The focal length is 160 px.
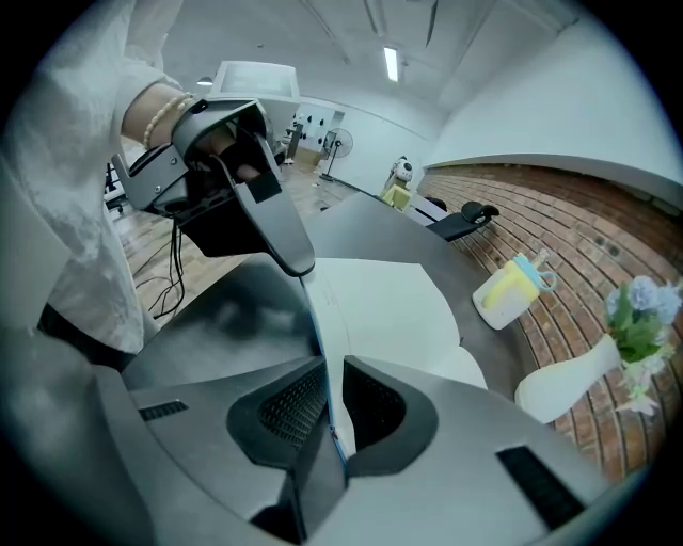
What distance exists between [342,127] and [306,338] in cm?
513.3

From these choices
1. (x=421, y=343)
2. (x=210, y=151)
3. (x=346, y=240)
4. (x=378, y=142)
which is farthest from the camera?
(x=378, y=142)

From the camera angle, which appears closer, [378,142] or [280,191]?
[280,191]

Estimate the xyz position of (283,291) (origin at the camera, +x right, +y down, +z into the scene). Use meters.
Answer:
(-0.063, 0.019, 0.174)

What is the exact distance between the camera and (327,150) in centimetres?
380.9

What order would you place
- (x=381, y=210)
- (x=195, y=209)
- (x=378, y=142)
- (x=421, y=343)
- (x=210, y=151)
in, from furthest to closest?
1. (x=378, y=142)
2. (x=381, y=210)
3. (x=421, y=343)
4. (x=195, y=209)
5. (x=210, y=151)

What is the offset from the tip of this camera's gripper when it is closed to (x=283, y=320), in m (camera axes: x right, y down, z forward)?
(-0.048, -0.008, 0.044)

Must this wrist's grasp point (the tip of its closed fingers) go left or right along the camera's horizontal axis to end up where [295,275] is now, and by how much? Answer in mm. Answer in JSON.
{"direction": "left", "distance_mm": 27}

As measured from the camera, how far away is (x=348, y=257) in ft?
0.888

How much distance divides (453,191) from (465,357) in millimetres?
2066

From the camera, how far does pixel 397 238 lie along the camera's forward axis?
0.435 metres

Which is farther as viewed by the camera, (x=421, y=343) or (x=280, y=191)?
(x=421, y=343)

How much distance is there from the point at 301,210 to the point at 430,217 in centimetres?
162.3

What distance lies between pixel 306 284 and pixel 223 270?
119.7cm

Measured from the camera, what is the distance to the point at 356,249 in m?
0.302

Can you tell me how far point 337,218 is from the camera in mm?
377

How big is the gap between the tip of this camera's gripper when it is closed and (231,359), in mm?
82

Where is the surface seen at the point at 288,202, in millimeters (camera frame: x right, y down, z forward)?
(-35, -50, 102)

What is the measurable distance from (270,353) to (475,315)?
1.362ft

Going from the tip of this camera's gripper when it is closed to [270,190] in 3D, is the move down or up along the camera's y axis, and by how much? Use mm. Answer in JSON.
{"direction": "up", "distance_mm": 108}

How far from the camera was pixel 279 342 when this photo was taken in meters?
0.133

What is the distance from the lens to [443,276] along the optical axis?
1.230 ft

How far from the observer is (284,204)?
0.330ft

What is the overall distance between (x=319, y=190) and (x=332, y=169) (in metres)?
1.571

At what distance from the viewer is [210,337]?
111 mm

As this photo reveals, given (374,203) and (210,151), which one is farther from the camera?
(374,203)

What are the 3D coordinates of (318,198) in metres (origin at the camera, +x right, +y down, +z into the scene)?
(-0.367, -1.345, 2.676)
